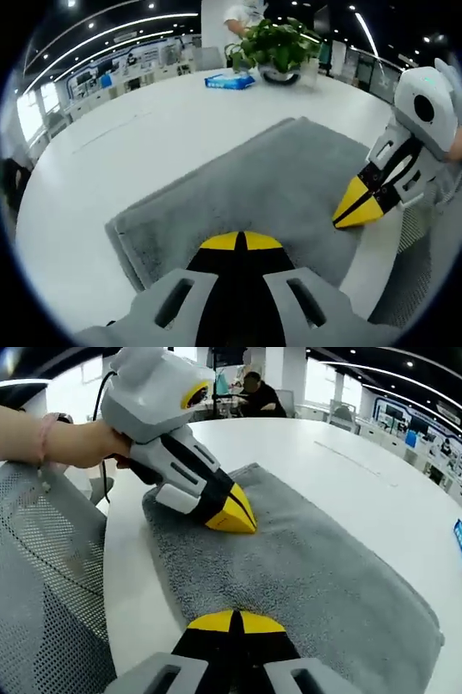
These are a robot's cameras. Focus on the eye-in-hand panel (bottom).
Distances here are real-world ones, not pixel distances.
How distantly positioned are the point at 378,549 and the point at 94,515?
1.229 feet

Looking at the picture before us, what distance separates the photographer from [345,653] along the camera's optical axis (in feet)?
0.276

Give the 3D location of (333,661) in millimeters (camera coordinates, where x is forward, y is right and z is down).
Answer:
(81, 70, 96)

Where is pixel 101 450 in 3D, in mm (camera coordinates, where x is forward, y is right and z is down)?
(123, -114, -63)

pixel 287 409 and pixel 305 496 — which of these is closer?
pixel 305 496

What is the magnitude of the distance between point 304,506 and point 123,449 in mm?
200

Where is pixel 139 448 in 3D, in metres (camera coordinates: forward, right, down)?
(0.112, -0.066, -0.053)

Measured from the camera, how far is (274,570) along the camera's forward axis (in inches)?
5.54

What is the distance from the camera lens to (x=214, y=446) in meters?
0.421

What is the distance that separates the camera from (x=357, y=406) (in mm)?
3798

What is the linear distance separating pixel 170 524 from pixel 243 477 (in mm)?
129

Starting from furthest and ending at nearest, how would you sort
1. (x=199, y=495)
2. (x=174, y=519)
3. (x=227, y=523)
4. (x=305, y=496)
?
(x=305, y=496) → (x=174, y=519) → (x=227, y=523) → (x=199, y=495)

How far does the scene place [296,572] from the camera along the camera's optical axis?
139mm

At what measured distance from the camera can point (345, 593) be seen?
12.0cm

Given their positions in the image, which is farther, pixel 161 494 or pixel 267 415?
pixel 267 415

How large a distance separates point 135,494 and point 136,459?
0.164 meters

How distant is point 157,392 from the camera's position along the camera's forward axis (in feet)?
0.289

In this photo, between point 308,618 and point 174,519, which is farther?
point 174,519

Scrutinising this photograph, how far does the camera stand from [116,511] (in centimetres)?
22.9

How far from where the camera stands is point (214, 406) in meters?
1.663

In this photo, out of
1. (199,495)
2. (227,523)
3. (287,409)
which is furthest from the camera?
(287,409)

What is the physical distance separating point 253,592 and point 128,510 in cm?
20.4

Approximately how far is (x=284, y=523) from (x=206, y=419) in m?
2.127
